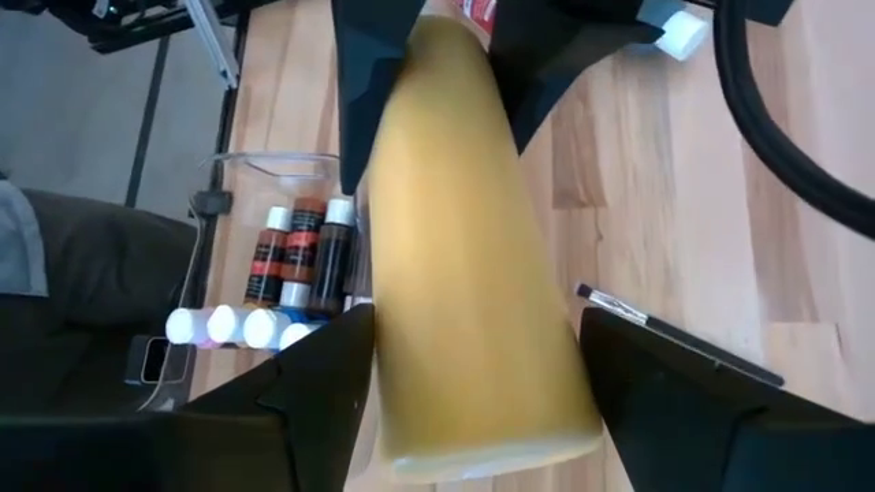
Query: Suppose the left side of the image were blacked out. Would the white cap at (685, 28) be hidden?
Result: no
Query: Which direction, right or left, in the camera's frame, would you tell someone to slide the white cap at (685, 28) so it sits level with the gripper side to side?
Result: left
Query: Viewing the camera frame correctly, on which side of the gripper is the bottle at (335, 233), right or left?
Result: left
